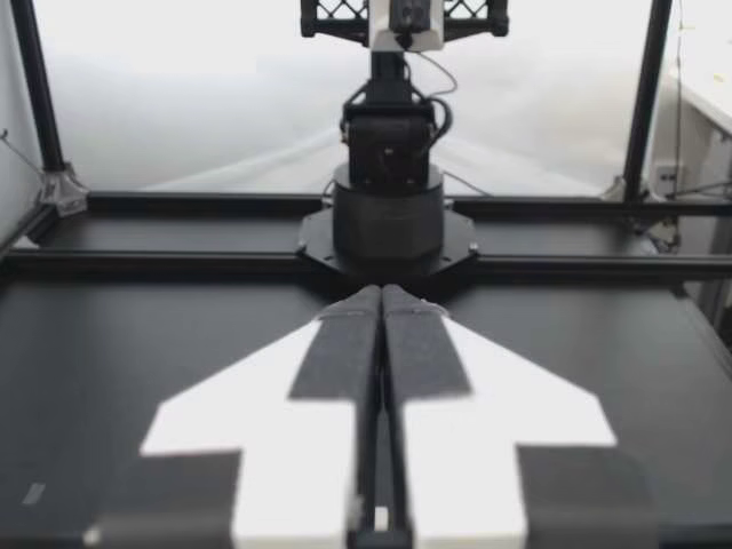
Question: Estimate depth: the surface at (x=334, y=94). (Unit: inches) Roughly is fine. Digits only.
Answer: 36

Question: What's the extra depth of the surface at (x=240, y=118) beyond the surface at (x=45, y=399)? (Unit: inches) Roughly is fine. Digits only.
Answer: 14

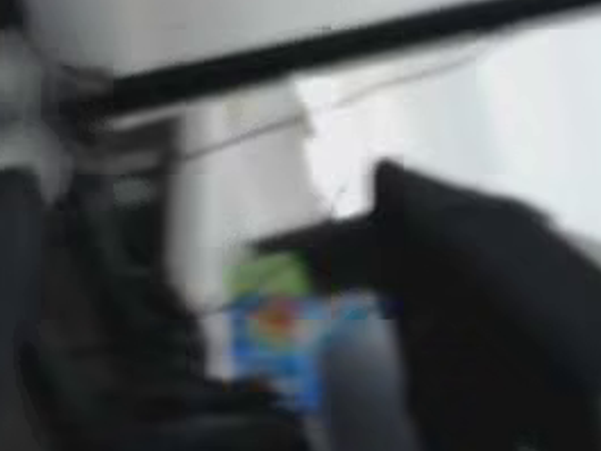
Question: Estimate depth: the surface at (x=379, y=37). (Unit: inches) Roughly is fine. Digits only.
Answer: 34

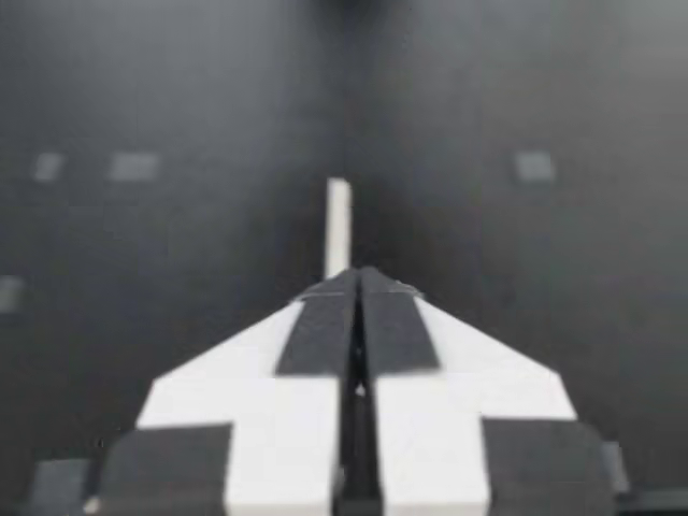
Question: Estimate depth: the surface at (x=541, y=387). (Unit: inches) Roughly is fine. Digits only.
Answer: 3

